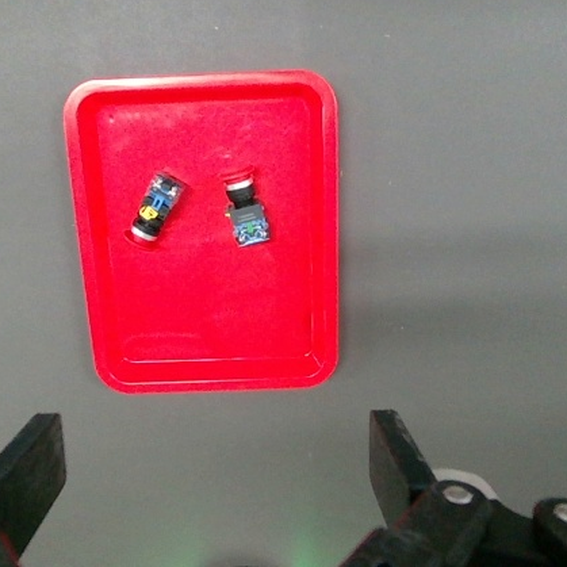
Need the left-right offset of the red tray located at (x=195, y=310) wrt the fingertips.
A. right 2.1 inches
B. left 2.1 inches
Answer: B
How far forward is the red tray, measured from the fingertips along where the gripper points?
A. 10.2 inches
B. 26.3 inches
C. 6.3 inches
D. 16.4 inches
Answer: D
